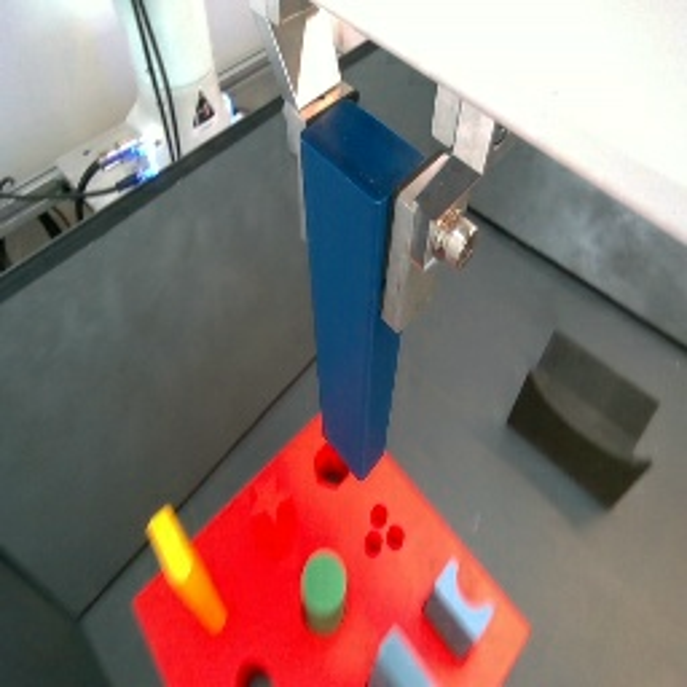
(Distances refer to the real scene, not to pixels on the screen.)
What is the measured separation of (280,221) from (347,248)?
0.377 meters

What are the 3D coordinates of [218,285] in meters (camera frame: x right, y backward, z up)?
(-0.126, -0.454, 0.049)

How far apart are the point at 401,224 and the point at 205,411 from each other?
375 mm

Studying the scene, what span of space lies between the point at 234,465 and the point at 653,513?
0.441m

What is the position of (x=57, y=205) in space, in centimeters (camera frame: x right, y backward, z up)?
(-50.1, -75.1, 19.1)

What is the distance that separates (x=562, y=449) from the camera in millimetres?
441

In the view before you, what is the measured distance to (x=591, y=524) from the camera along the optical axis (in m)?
0.426

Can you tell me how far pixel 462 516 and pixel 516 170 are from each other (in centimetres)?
40.8

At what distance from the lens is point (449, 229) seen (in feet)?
0.363

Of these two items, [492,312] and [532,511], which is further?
[492,312]

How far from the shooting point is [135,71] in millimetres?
576

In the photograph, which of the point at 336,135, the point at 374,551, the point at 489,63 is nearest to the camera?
the point at 489,63

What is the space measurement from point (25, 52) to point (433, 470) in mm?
838

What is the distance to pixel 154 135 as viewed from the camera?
60.3cm

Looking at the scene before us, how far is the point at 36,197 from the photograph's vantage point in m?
0.660

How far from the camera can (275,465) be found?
40.3cm

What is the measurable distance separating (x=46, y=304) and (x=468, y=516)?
1.403 feet

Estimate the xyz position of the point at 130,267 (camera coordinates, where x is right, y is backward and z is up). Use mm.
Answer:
(-199, -406, 58)

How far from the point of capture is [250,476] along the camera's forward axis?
45.1cm

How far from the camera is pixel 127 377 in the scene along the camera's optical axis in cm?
40.4

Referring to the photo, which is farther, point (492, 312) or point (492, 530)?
point (492, 312)

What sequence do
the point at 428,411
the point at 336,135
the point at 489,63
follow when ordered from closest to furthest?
the point at 489,63
the point at 336,135
the point at 428,411

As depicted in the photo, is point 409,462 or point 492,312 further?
point 492,312
